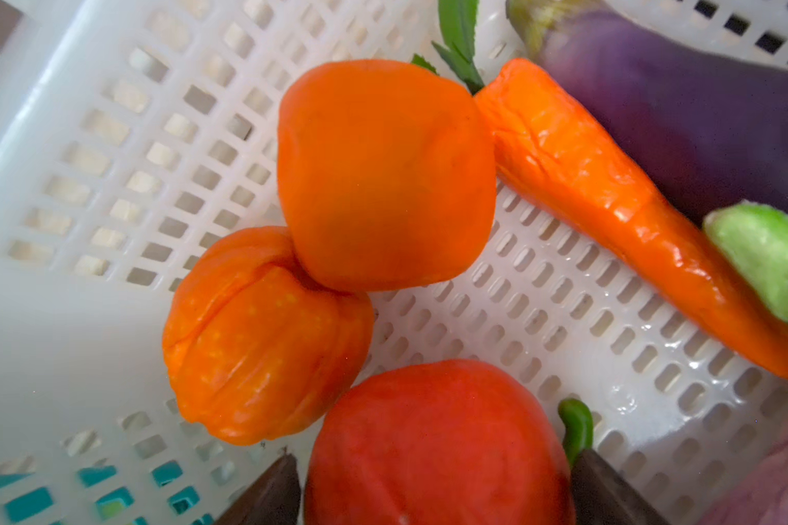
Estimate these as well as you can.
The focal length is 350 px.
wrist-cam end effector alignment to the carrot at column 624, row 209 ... Right by 6.3cm; up by 5.4cm
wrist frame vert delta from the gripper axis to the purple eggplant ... Up by 8.0cm
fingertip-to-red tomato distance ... 2.0cm
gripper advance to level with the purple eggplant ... 4.0cm
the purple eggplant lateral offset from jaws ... Right by 8.3cm
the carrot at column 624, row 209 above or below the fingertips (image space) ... Above
